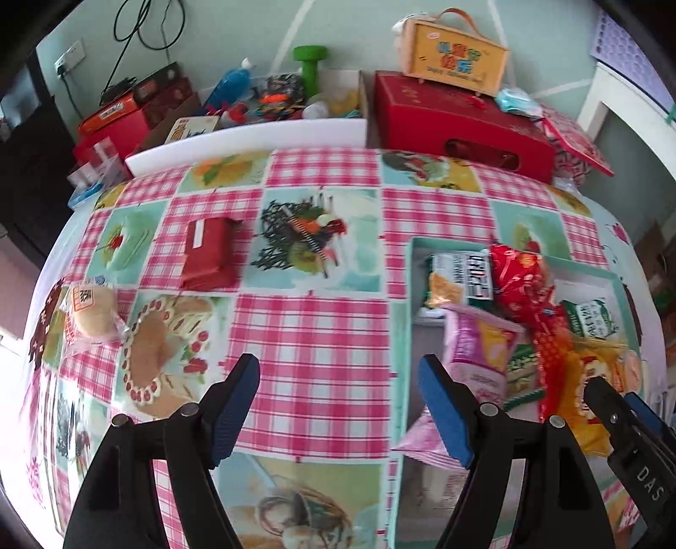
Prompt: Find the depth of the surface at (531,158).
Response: 31.6 cm

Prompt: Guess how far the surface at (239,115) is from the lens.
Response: 38.7 cm

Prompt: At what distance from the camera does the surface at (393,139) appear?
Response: 33.3 cm

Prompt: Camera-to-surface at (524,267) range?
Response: 15.6 cm

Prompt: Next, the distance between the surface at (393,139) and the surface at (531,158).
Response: 26.0 cm

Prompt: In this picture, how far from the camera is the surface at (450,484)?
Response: 12.0 cm

